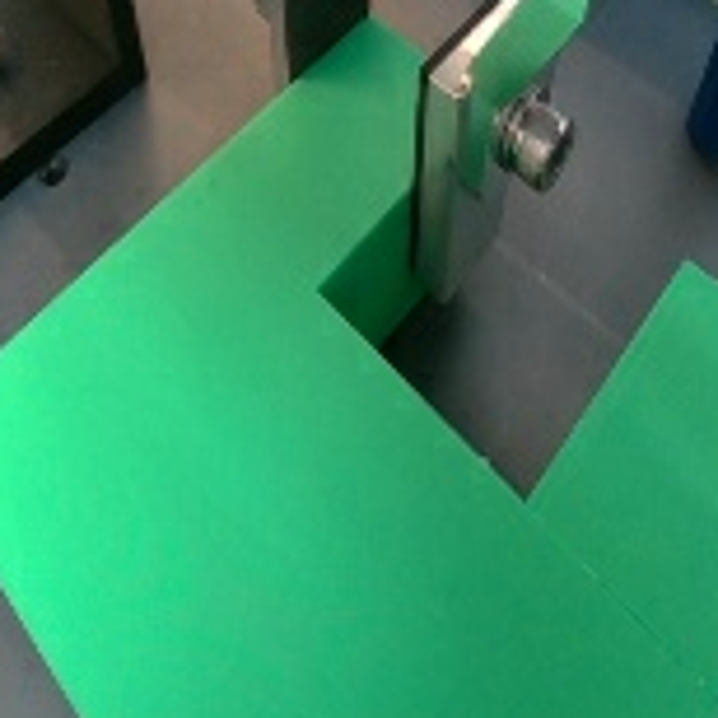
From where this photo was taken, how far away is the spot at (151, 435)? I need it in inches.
About 4.2 in from the camera.
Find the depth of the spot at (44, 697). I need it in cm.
Somewhere near 11.9 cm.
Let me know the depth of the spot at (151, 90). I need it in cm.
Around 18.0 cm.
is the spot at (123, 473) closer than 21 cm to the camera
Yes
